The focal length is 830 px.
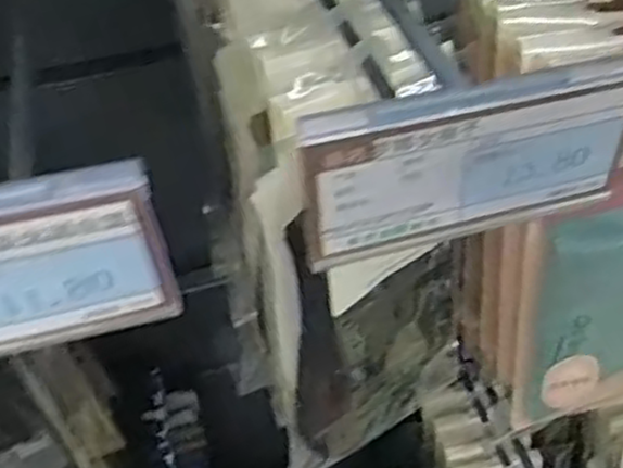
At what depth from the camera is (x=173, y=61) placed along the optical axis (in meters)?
0.397

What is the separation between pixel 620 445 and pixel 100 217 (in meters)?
0.495

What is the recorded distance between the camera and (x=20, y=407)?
340 mm

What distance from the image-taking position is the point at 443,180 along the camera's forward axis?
187mm

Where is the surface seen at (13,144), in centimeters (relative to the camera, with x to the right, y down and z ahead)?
(-13.8, -4.2, 41.1)

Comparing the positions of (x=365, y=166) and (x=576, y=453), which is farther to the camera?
(x=576, y=453)

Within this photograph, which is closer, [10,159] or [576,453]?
[10,159]

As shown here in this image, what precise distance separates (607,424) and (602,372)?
7.23 inches

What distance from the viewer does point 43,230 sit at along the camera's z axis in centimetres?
16.7

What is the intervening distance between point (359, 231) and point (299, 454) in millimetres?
220

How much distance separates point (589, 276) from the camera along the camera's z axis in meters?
0.364

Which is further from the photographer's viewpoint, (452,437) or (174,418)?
(174,418)

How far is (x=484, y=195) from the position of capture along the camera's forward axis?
0.641ft

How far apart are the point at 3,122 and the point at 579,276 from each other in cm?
27.6

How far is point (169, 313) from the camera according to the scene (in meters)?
0.193

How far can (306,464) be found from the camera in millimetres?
389

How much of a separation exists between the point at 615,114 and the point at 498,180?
3.1 centimetres

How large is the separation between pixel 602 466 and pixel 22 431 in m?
0.407

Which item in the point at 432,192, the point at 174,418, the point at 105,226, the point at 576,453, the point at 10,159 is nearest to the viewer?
the point at 105,226

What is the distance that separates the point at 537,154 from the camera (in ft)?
0.621

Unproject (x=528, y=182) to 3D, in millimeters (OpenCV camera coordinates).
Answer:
(53, -12, 196)

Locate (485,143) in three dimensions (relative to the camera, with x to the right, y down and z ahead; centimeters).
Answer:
(3.9, -2.0, 18.0)

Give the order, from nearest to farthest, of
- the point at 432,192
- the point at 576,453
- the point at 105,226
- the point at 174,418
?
the point at 105,226 → the point at 432,192 → the point at 576,453 → the point at 174,418
